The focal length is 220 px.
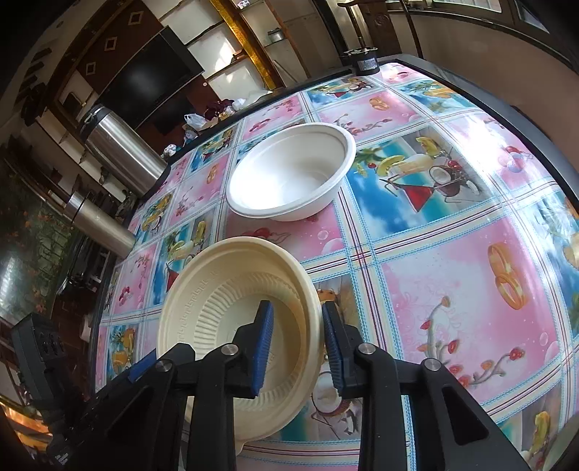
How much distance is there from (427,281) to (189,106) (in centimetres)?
255.9

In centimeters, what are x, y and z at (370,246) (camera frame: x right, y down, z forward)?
(5.9, -0.2, 16.9)

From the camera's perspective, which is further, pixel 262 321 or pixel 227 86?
pixel 227 86

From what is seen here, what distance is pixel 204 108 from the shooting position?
6.128ft

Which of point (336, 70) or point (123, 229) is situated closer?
point (123, 229)

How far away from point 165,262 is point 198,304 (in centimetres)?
16.6

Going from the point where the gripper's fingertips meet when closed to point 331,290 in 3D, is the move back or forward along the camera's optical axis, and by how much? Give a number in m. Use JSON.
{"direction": "forward", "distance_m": 0.036}

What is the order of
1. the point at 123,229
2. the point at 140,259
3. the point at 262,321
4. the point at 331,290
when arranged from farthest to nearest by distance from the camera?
the point at 123,229
the point at 140,259
the point at 331,290
the point at 262,321

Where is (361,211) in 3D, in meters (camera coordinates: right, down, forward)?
(0.058, -0.033, 0.189)

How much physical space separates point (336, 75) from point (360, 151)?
1.105 ft

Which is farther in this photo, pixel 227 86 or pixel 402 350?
pixel 227 86

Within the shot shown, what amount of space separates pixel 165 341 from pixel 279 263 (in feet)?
0.37

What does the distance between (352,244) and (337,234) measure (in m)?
0.02

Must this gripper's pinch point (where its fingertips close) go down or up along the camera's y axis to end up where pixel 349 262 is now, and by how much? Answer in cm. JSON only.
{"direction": "up", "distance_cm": 2.6}

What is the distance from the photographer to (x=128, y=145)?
1.272 feet

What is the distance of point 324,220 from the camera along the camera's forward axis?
0.20 metres

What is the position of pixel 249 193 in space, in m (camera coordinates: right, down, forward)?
(-0.046, -0.055, 0.215)

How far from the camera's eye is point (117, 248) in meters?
0.36

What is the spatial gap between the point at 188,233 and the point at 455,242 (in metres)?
0.32

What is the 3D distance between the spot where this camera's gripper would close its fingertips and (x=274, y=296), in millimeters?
38

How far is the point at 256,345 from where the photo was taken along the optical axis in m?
0.08

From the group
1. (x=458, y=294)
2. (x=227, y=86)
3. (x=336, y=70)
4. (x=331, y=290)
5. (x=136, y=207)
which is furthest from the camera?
(x=227, y=86)

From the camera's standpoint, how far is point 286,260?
0.13 metres

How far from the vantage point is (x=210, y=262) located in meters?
0.16

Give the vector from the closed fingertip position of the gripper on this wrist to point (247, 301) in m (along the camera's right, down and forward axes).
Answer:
(-0.039, 0.005, 0.042)

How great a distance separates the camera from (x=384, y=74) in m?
0.32

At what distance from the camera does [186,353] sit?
0.08 m
